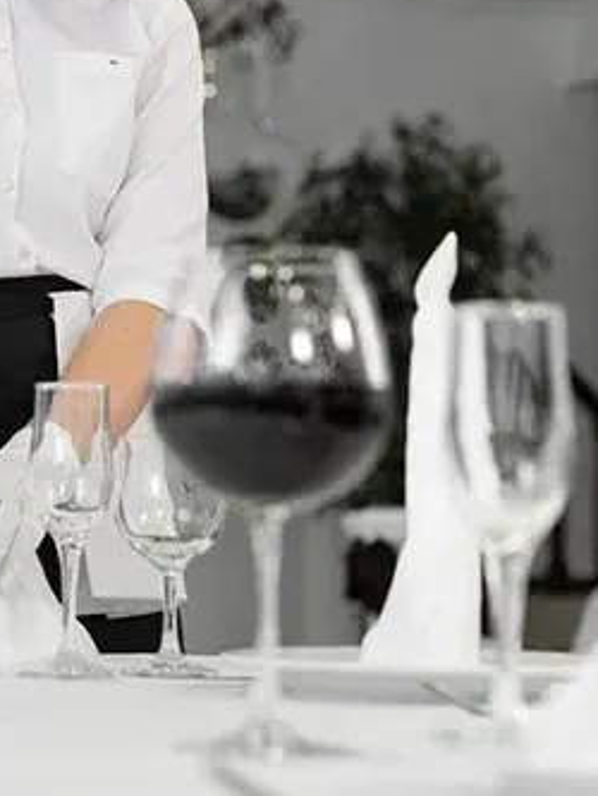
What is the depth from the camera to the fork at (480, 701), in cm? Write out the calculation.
Edge pixels: (421, 685), (540, 697)
Physical span parallel to the image plane ≈ 6.9 cm
Span in the image = √((540 - 421)² + (697 - 685)²) = 120 px
Focal length ≈ 3160 px
Distance from the camera = focal length × physical span / span in the image = 3160 × 6.9 / 120 = 181.7 cm
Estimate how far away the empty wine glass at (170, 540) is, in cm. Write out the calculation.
Edge pixels: (147, 423), (139, 676)
Physical span parallel to the image plane ≈ 16.3 cm
Span in the image = √((147 - 139)² + (676 - 423)²) = 253 px
Distance from the camera = focal length × physical span / span in the image = 3160 × 16.3 / 253 = 203.6 cm
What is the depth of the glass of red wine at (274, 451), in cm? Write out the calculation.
Edge pixels: (271, 246), (271, 759)
Physical span parallel to the image plane ≈ 25.5 cm
Span in the image = 759 - 246 = 513 px
Distance from the camera = focal length × physical span / span in the image = 3160 × 25.5 / 513 = 157.1 cm
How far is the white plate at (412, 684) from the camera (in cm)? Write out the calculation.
Edge pixels: (219, 666), (569, 673)
Physical span parallel to the image plane ≈ 20.2 cm
Span in the image = √((569 - 219)² + (673 - 666)²) = 350 px
Distance from the camera = focal length × physical span / span in the image = 3160 × 20.2 / 350 = 182.4 cm
